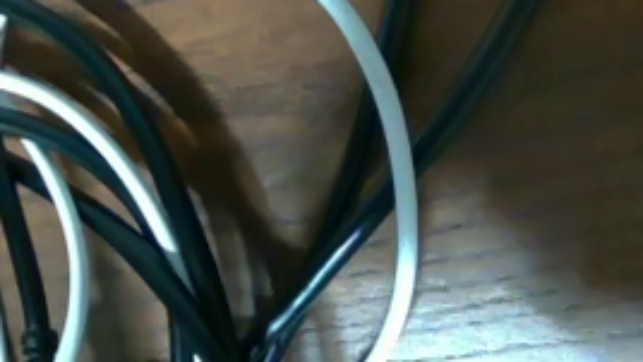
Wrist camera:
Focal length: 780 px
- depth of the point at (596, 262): 11.7 centimetres.
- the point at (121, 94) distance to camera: 13.0 centimetres.
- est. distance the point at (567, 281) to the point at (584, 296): 0.3 centimetres.
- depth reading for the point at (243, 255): 13.6 centimetres.
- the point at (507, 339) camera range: 12.3 centimetres.
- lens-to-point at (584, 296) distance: 11.8 centimetres.
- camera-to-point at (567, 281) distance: 11.9 centimetres.
